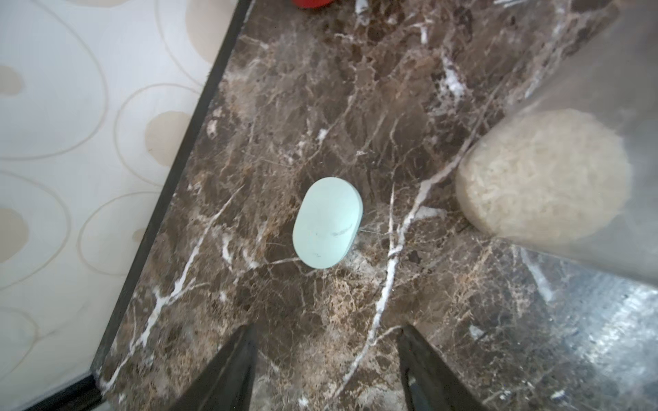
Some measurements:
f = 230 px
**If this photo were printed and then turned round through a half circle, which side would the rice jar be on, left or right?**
left

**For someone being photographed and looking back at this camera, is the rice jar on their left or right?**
left

